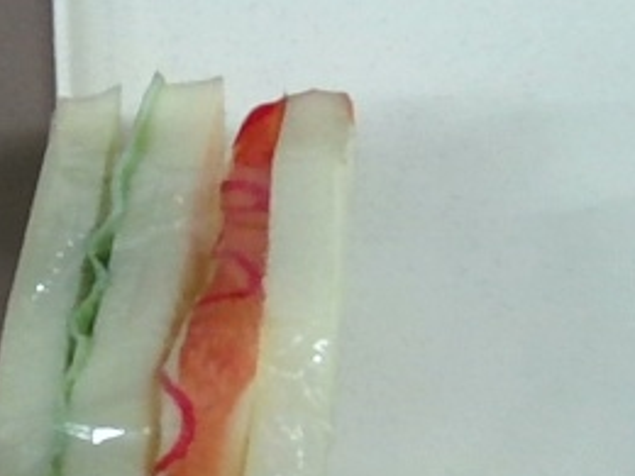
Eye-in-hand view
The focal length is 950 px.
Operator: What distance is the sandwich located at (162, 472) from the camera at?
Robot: I'd estimate 0.102 m.
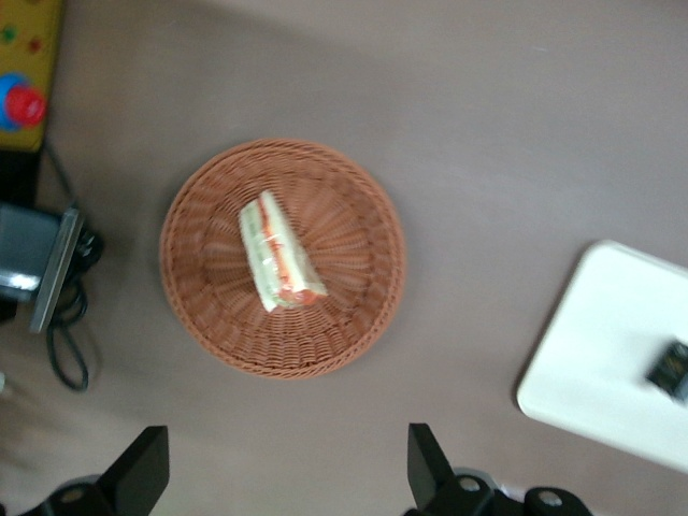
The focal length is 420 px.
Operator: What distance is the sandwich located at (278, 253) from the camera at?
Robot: I'd estimate 0.448 m.
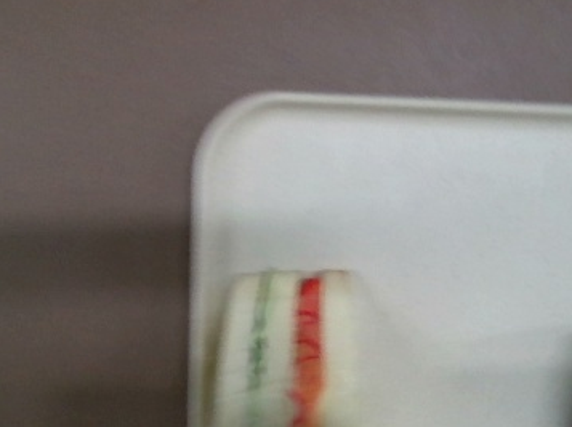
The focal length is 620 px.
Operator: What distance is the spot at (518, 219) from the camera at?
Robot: I'd estimate 0.267 m.
